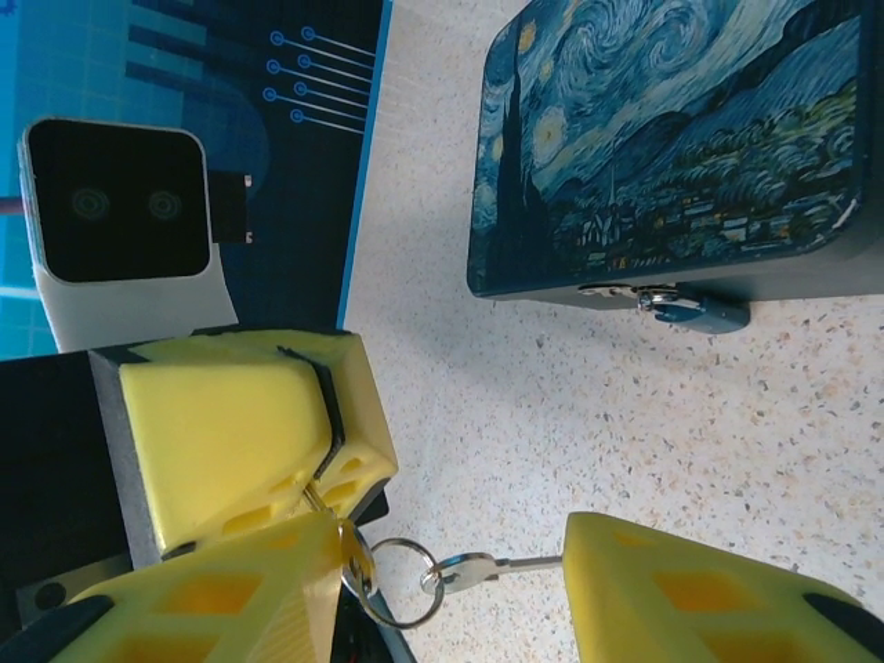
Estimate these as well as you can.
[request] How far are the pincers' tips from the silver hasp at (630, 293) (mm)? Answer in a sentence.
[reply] From the end effector fingertips to the silver hasp at (630, 293) it is 129 mm.
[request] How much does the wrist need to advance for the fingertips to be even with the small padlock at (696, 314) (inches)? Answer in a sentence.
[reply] The along-axis distance from the fingertips to the small padlock at (696, 314) works out to 4.5 in.
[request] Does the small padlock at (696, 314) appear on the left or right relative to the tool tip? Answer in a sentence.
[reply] With respect to the fingers, the small padlock at (696, 314) is located on the right.
